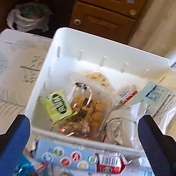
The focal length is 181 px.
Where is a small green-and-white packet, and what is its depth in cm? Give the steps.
Pixel: (58, 104)
Edges: (46, 111), (66, 101)
Span in the image = sqrt((66 - 46)^2 + (111 - 101)^2) = 22 px
Real span: about 4.0 cm
Depth = focal length * real span / span in the image = 181 * 4.0 / 22 = 32.9 cm
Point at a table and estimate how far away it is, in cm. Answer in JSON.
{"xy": [1, 95], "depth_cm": 35.5}
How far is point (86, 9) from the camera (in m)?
0.90
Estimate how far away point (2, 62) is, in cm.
41.0
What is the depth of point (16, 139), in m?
0.10
